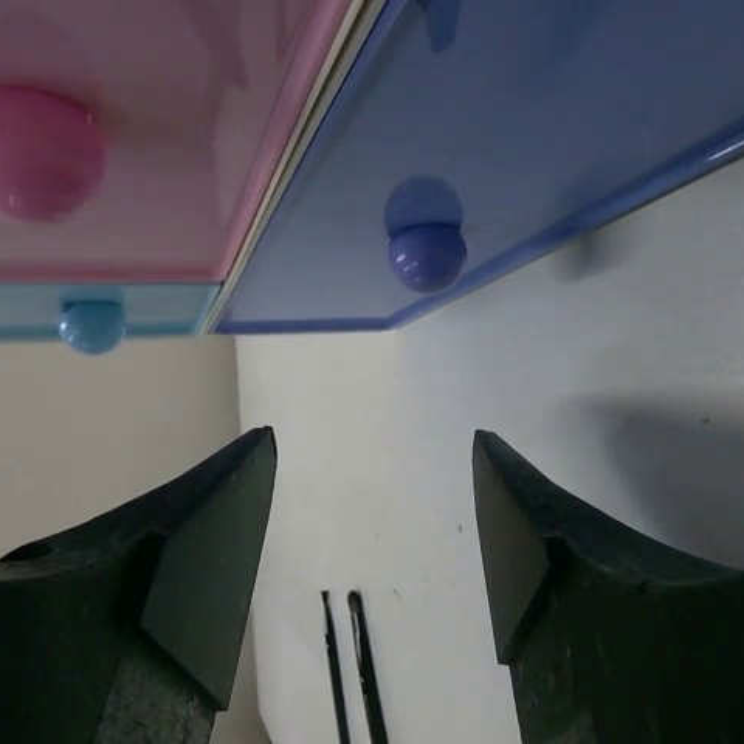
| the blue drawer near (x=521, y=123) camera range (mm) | 100 |
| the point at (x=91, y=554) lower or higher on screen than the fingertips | lower |
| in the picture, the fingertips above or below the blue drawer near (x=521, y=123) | below |
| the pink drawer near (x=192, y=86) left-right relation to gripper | left |
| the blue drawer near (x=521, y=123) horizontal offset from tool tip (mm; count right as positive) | +27 |
